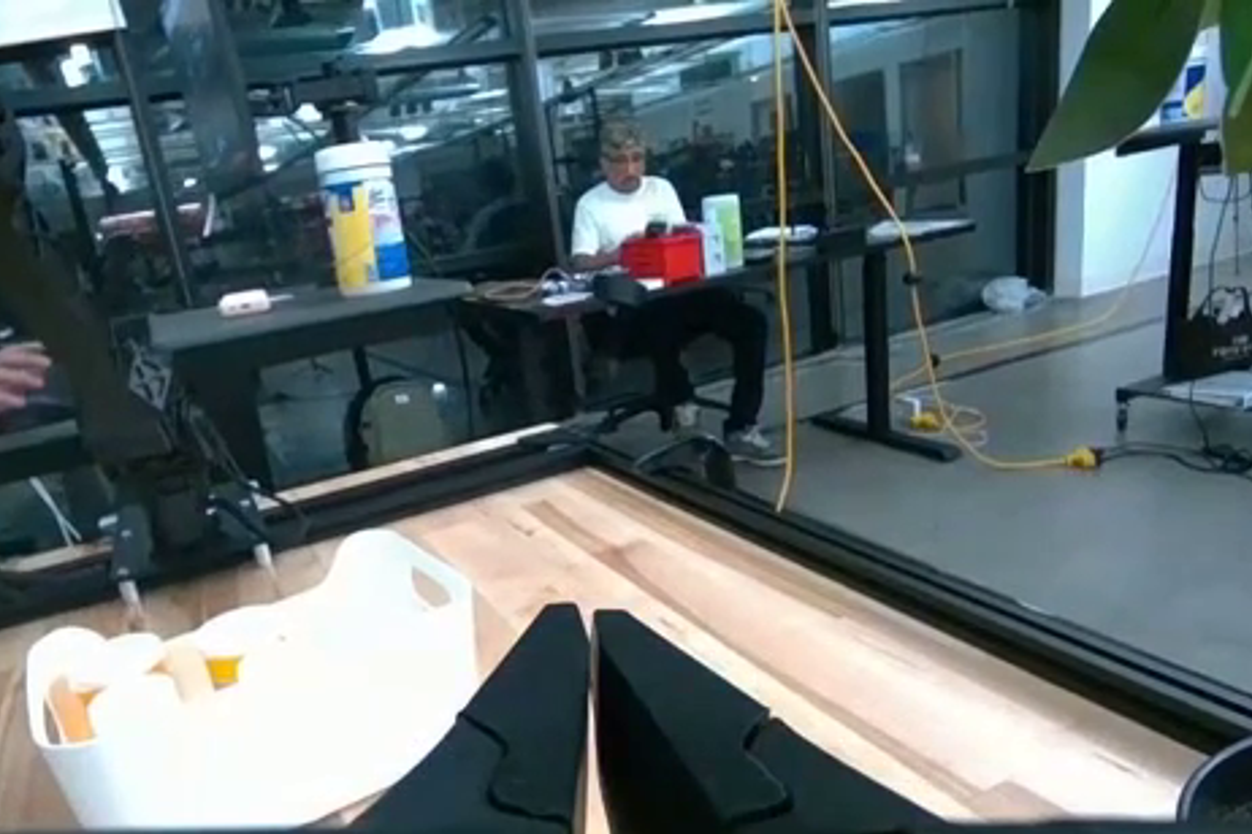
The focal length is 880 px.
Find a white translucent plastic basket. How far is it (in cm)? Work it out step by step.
Position in the image: (340, 708)
Edge pixels: (51, 769), (472, 633)
Apparent size = √((472 - 51)² + (769 - 633)²) = 442 px
Real size ≈ 18.4 cm
Depth = focal length · real size / apparent size = 880 · 18.4 / 442 = 36.6 cm
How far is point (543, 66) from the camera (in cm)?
346.3
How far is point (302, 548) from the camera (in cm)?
75.7
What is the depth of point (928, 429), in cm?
309.4
